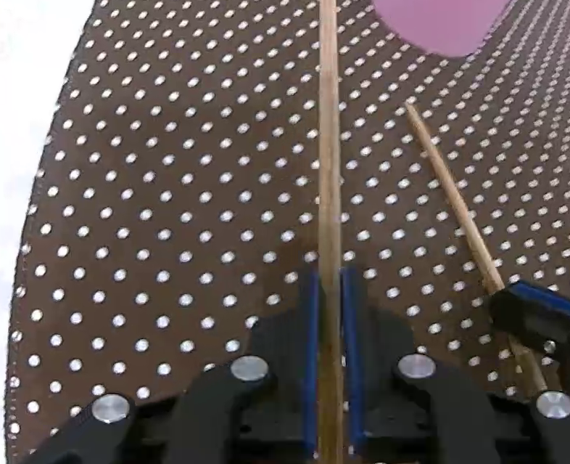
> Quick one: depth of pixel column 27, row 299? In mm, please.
142
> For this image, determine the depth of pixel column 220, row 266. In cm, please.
16.3
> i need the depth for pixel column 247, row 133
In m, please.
0.188
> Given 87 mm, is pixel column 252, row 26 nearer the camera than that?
no
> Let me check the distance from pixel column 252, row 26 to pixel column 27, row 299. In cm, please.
17.0
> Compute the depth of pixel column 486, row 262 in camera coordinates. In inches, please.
7.0
